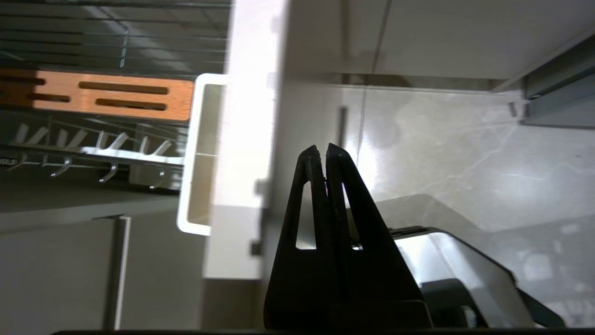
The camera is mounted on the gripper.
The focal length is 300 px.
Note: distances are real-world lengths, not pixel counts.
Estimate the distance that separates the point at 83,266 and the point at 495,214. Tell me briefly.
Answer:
roughly 36.8 inches
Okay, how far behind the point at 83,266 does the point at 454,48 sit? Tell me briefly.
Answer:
6.2 inches farther.
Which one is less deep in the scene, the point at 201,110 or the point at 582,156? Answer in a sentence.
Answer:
That's the point at 201,110.
